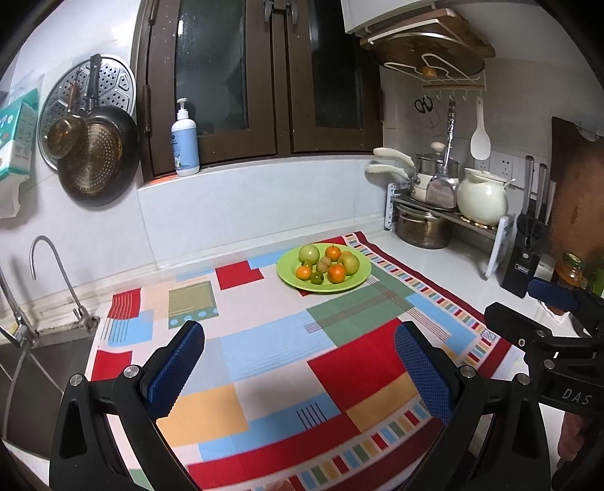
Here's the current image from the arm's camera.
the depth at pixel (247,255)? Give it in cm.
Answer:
59.2
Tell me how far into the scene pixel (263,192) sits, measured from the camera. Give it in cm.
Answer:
56.1
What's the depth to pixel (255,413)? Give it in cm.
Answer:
24.5
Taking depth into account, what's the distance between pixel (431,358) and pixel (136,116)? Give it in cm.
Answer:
65.7
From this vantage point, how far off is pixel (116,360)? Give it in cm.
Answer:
29.1
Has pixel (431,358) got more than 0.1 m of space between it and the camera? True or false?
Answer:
False.
